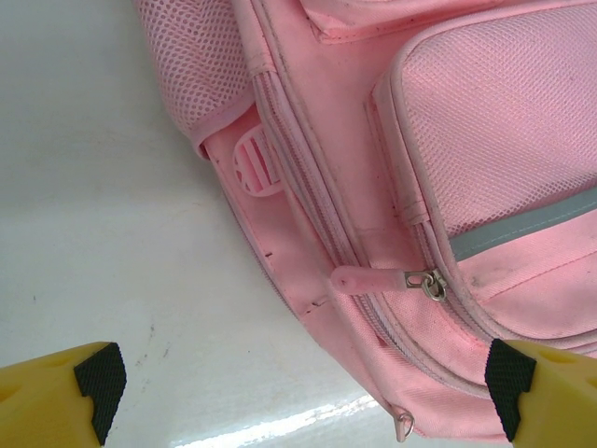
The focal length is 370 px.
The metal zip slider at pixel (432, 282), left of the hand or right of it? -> Right.
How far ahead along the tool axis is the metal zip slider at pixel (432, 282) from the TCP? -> 4.8 cm.
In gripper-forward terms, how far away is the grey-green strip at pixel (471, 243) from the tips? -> 6.0 cm.
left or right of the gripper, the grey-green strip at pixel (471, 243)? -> Right.
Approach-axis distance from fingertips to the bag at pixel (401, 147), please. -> 7.4 cm.
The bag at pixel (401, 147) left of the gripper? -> No.
